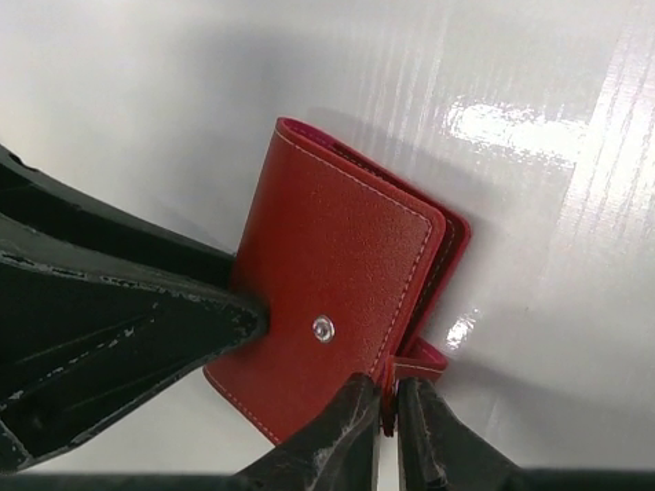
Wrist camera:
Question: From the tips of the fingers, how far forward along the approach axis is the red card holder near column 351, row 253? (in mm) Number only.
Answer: 40

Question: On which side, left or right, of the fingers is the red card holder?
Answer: left

